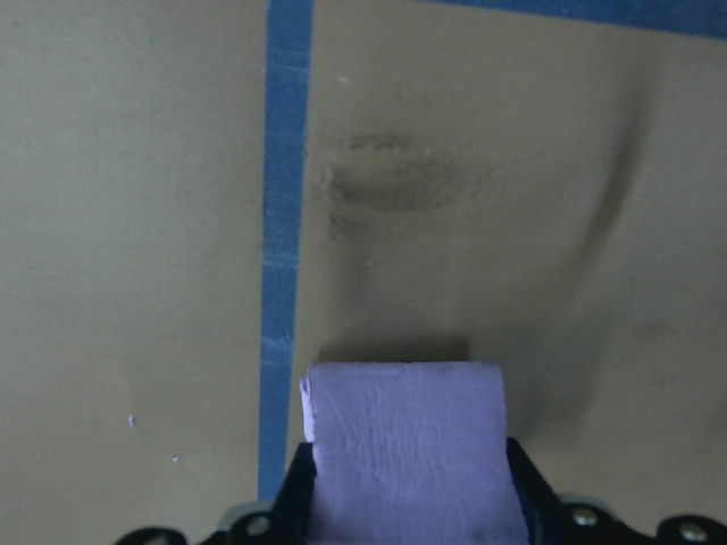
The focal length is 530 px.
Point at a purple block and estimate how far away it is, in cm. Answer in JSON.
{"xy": [407, 436], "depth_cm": 14.2}
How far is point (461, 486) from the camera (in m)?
0.136
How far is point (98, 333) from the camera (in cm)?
15.8
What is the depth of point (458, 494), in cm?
13.5
